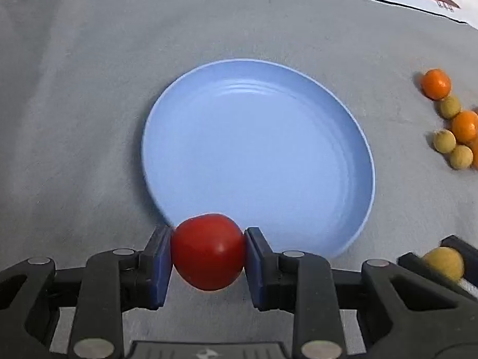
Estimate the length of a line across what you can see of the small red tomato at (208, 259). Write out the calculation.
True size: about 2.8 cm
Endpoints: (208, 214), (208, 290)
Size in the image = 290 - 214 = 76 px
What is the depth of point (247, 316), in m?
0.260
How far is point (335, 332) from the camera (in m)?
0.065
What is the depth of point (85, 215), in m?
0.281
